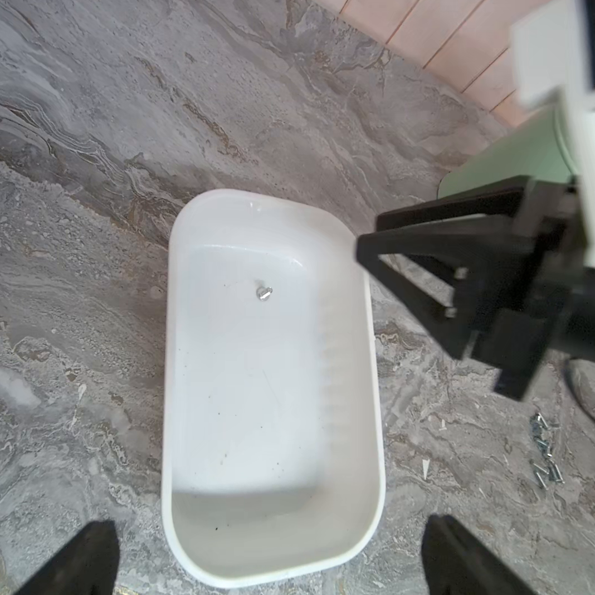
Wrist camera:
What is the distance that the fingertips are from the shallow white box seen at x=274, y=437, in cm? That's about 21.7 centimeters.
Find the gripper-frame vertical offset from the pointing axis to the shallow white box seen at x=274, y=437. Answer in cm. The gripper should go 13.3 centimeters down.
